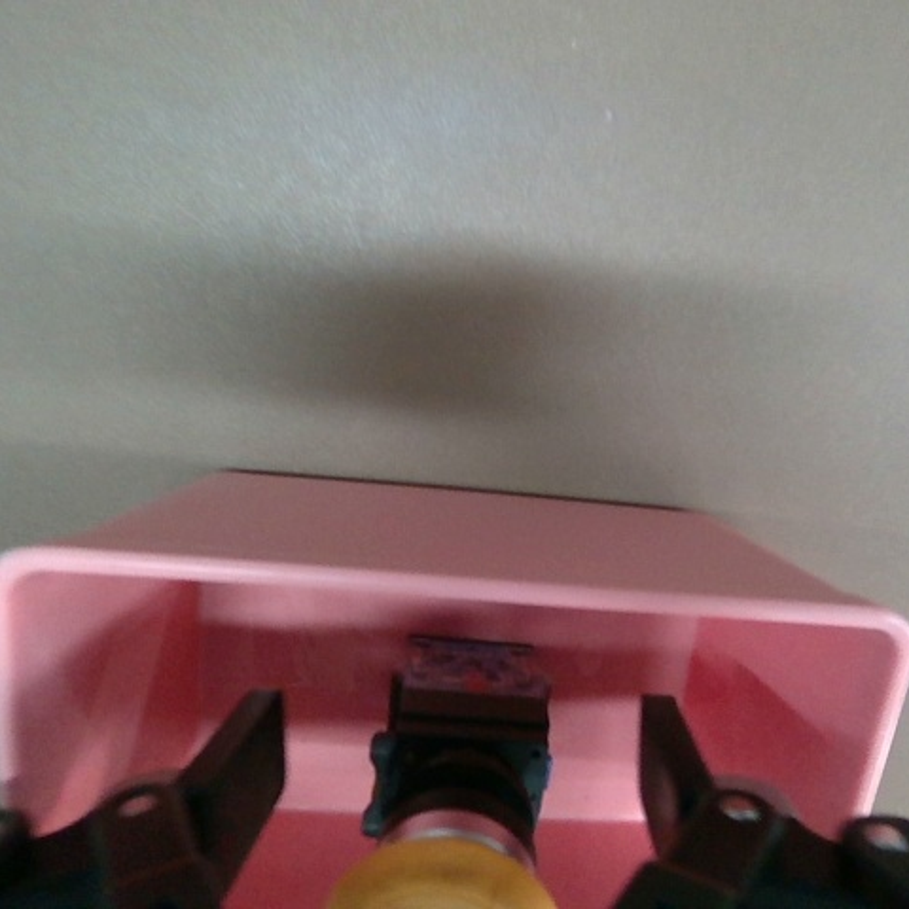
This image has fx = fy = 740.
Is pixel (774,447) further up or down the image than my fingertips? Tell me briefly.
In the image, pixel (774,447) appears further up.
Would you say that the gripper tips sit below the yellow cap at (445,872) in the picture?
No.
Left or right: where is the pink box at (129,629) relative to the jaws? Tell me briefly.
The pink box at (129,629) is positioned to the gripper's left.
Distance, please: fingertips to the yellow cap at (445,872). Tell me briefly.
The gap between the jaw tips and the yellow cap at (445,872) is about 5.1 cm.
